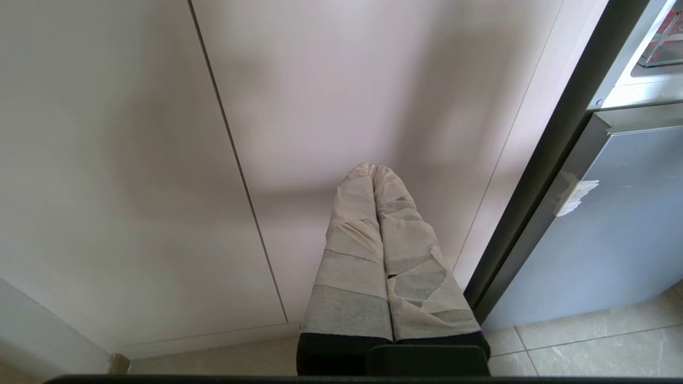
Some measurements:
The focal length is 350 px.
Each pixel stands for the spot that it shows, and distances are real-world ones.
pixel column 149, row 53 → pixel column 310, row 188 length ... 30.8 centimeters
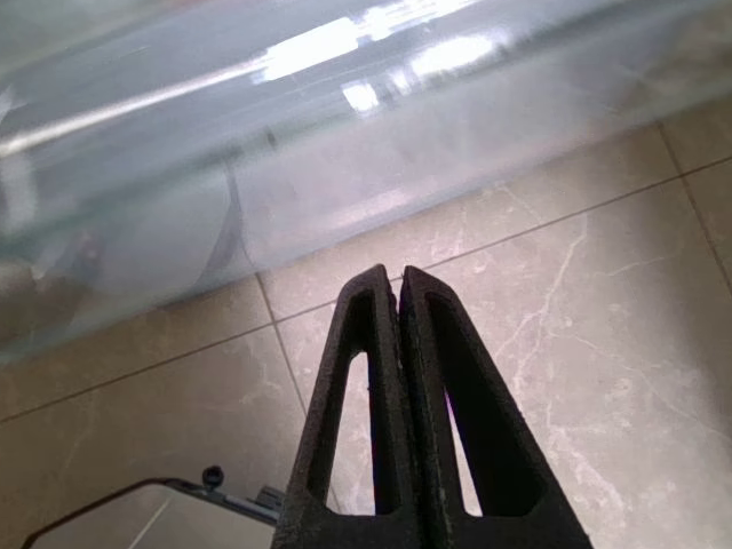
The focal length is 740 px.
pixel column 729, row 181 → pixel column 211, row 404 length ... 77.2 centimeters
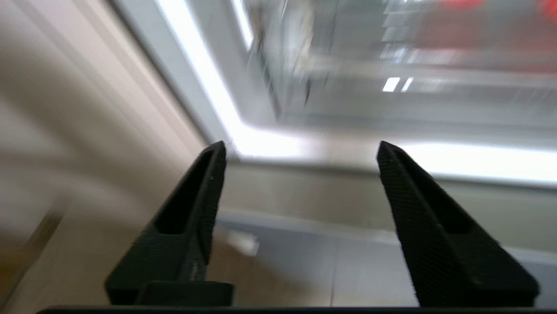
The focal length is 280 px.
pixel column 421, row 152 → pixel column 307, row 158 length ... 10.5 centimeters
